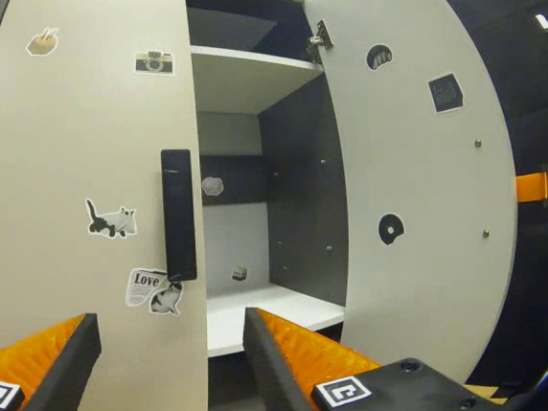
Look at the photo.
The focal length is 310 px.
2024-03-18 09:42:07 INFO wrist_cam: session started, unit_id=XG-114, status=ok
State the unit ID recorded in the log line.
The unit ID is XG-114.

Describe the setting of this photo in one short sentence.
It is an indoor scene at a pale cabinet with an open door.

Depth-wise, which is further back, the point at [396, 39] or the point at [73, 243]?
The point at [396, 39]

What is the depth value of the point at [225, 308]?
About 545 mm

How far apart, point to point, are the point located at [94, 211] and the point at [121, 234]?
About 39 mm

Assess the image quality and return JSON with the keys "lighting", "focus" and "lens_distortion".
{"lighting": "moderate indoor light, with a dim cabinet interior", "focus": "slightly soft", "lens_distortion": "strong wide-angle curvature"}

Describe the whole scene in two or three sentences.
A pale cabinet decorated with small stickers stands with one door swung open, showing white shelves and a dark side wall inside. A closed panel on the left has a long black handle, with stickers of cats and a camera around it. Black and orange gripper fingers with square black-and-white markers reach in from the bottom of the view.

